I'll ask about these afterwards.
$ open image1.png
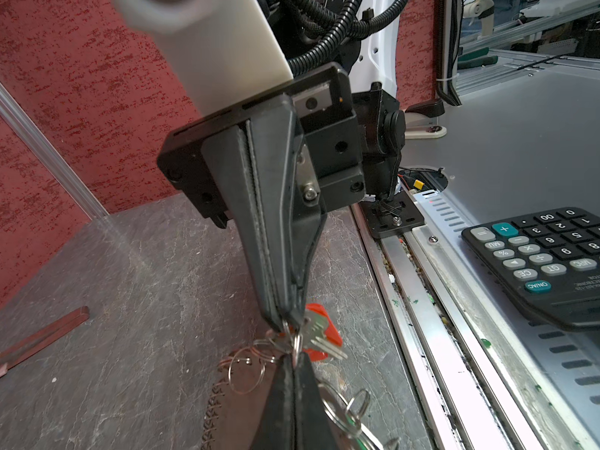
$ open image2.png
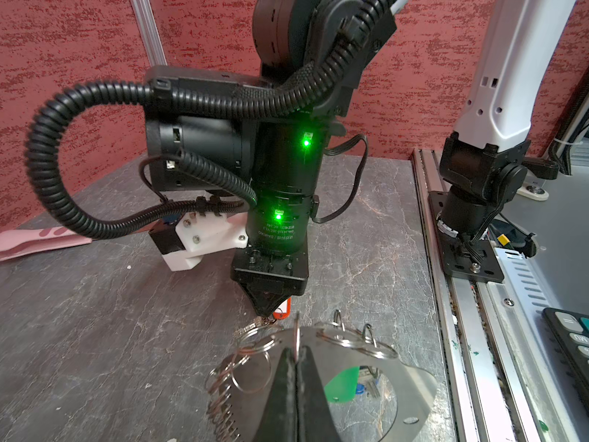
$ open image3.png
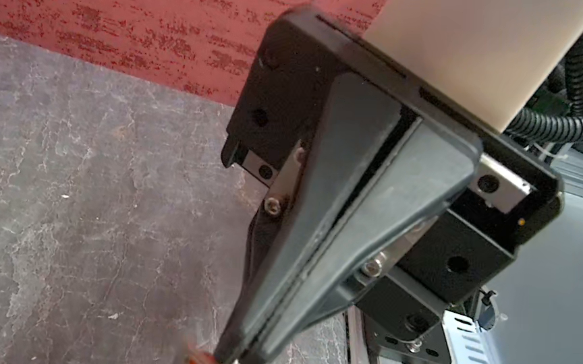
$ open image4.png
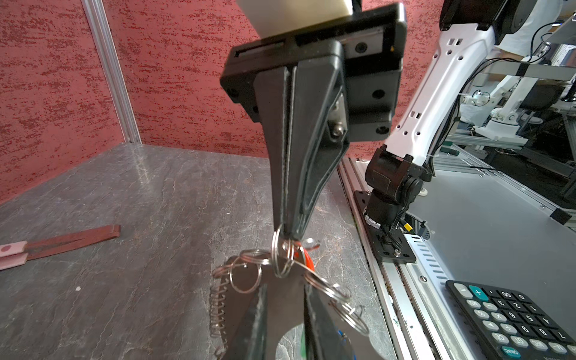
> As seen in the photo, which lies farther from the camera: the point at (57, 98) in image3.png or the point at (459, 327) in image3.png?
the point at (57, 98) in image3.png
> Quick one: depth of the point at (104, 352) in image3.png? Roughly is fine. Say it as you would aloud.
twenty-nine centimetres
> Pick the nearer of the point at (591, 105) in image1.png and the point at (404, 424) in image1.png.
the point at (404, 424) in image1.png
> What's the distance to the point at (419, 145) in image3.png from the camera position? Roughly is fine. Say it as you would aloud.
thirteen centimetres
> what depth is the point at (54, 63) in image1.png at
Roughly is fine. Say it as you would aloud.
fifty-six centimetres
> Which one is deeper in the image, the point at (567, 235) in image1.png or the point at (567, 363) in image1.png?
the point at (567, 235) in image1.png
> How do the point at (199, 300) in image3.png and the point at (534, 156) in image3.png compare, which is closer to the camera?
the point at (534, 156) in image3.png
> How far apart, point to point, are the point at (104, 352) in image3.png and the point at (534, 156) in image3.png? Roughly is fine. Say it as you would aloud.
twenty-seven centimetres
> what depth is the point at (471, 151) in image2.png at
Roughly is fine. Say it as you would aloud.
thirty centimetres
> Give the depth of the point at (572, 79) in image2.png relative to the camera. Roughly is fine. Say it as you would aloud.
fifty centimetres
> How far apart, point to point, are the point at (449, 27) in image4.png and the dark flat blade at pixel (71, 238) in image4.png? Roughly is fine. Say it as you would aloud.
sixty-eight centimetres
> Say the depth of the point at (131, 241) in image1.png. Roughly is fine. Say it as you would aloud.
fifty-five centimetres
